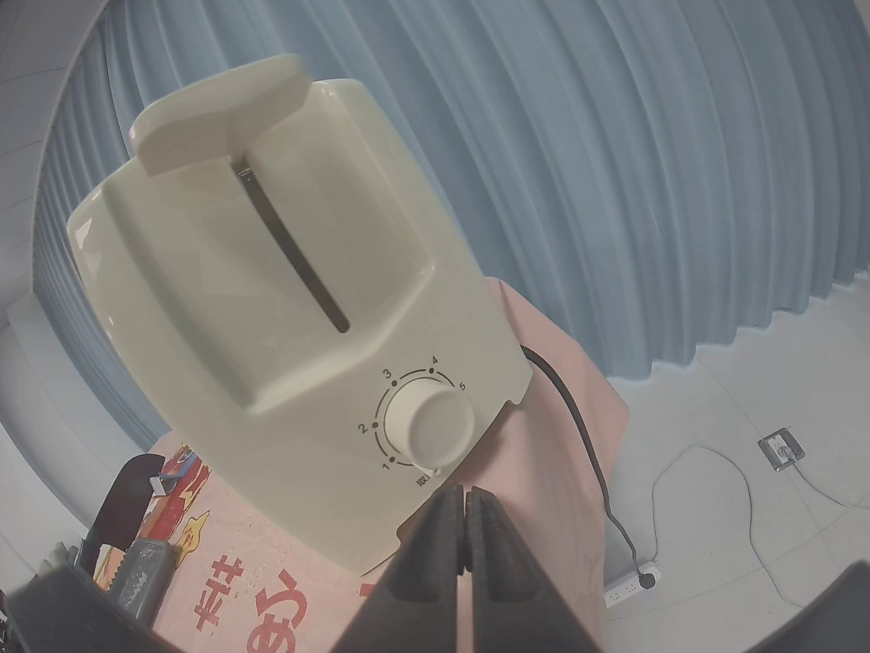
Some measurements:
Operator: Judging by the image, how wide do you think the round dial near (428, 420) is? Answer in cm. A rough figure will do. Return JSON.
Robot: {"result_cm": 3}
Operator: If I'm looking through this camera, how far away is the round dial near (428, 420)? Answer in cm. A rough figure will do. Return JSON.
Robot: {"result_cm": 9}
